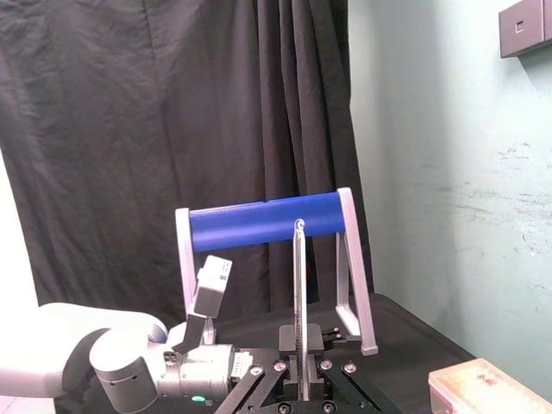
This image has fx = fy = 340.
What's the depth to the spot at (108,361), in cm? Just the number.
33.9

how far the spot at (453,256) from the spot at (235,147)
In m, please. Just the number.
0.773

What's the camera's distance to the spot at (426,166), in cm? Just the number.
99.6

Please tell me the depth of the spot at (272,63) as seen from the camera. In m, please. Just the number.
1.044

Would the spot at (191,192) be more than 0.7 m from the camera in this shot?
Yes.

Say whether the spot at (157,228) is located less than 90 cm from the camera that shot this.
No.

